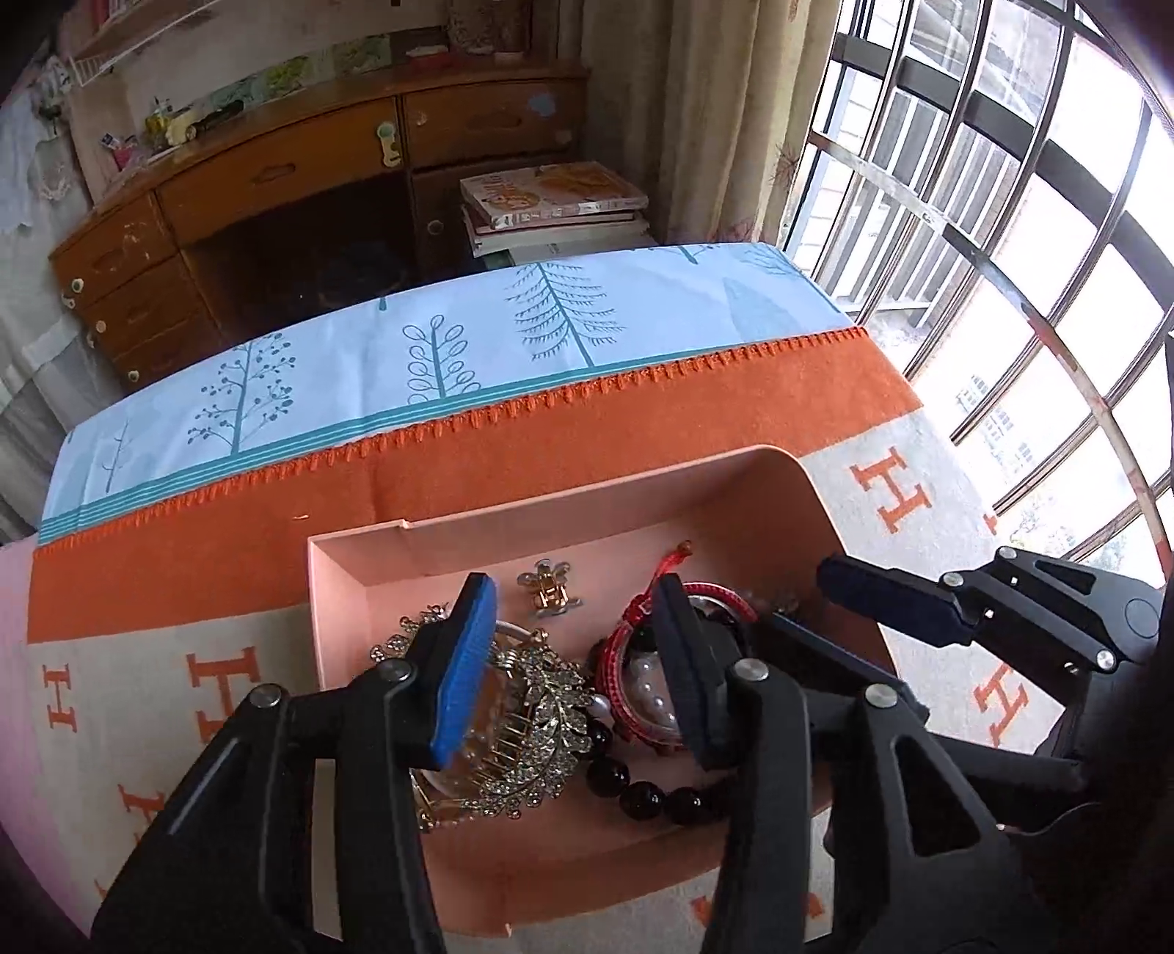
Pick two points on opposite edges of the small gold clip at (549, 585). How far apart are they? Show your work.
Physical size ≈ 2.3 cm
Endpoints: (536, 562), (565, 613)
Size in the image = √((565 − 536)² + (613 − 562)²) = 59 px
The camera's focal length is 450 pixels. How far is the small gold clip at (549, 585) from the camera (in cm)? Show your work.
Distance = focal length × physical size / size in the image = 450 × 2.3 / 59 = 17.5 cm
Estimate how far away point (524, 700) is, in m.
0.12
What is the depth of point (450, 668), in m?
0.08
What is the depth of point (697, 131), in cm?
44.2
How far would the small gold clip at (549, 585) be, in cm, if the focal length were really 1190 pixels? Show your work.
Distance = focal length × physical size / size in the image = 1190 × 2.3 / 59 = 46.4 cm
